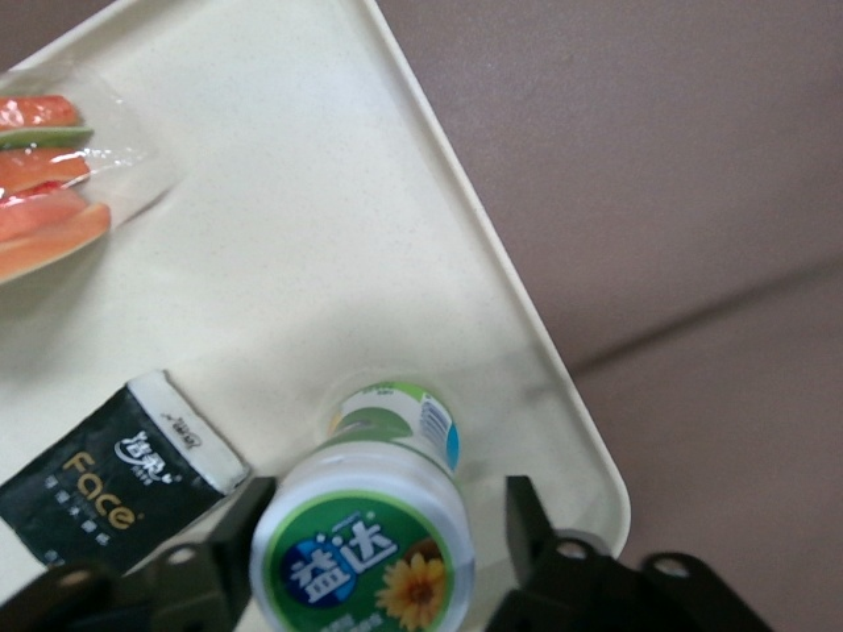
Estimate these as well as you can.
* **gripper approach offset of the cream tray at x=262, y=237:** 4.7 centimeters
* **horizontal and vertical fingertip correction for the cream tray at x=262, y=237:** left 5.3 centimeters / up 7.8 centimeters
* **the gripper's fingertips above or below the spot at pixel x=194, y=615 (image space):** above
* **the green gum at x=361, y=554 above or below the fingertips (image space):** below
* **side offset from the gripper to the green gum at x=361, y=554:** left 0.5 centimeters
